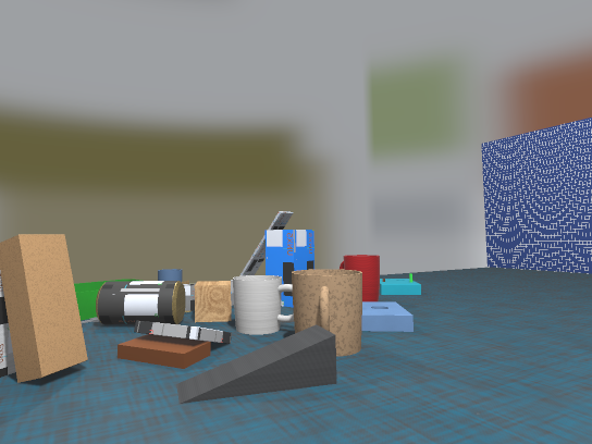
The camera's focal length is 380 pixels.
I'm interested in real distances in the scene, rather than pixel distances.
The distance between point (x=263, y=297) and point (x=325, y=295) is 143 mm.
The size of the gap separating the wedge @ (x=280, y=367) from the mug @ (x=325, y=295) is 7 mm.
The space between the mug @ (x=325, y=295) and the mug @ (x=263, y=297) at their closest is 20 mm.
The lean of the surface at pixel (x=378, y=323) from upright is 0 deg.
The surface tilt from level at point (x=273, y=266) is 90 deg.
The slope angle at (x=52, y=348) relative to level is 75 deg.
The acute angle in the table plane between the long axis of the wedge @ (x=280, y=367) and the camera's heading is 69 deg.
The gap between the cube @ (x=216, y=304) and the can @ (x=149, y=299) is 16 mm.
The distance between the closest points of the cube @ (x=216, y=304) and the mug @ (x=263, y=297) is 35 mm.
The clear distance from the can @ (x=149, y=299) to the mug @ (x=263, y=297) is 87 mm.
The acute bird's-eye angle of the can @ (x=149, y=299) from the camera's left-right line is 2 deg.
